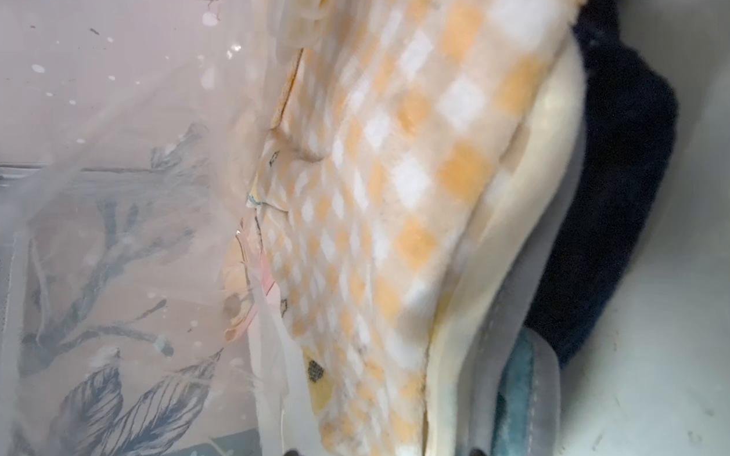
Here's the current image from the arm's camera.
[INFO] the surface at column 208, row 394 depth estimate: 678 mm
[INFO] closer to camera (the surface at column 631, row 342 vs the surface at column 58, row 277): the surface at column 631, row 342
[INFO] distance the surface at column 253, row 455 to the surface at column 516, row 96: 727 mm
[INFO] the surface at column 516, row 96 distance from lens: 94 mm
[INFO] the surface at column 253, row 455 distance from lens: 661 mm
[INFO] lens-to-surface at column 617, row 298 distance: 132 mm
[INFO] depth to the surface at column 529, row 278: 112 mm
